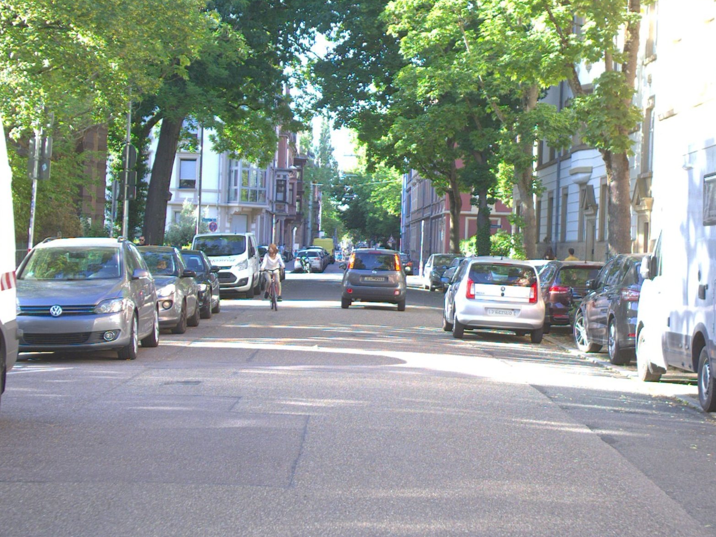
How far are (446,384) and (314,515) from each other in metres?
8.87

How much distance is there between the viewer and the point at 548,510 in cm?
932

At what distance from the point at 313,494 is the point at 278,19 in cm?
4901

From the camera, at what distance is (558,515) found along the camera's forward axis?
9.30 meters

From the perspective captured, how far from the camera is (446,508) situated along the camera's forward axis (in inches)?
365

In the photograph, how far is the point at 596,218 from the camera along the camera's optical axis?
173 feet

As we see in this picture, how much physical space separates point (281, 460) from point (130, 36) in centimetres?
1370

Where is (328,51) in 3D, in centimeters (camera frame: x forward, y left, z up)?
(6220, 116, 855)

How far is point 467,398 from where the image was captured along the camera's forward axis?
1606 cm

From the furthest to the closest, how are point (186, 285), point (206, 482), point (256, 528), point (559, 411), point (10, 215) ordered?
1. point (186, 285)
2. point (559, 411)
3. point (10, 215)
4. point (206, 482)
5. point (256, 528)

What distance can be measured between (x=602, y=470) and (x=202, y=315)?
17533 millimetres

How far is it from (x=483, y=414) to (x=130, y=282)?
6861 millimetres

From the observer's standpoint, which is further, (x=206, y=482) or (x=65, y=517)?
(x=206, y=482)

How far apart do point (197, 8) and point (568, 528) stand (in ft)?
55.8

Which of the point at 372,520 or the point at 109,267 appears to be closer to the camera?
the point at 372,520

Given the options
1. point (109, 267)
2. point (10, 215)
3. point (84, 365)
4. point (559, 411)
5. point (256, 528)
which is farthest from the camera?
point (109, 267)

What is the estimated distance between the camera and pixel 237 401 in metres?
14.8

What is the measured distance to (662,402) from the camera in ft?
57.1

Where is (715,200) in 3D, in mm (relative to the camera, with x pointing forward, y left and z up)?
(16473, -3753, 715)

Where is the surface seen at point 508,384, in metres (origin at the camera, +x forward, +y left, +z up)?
(18.16, -1.74, -1.33)

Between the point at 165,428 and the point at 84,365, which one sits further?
the point at 84,365

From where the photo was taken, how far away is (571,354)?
24.9 metres

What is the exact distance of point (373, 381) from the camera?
17415 mm
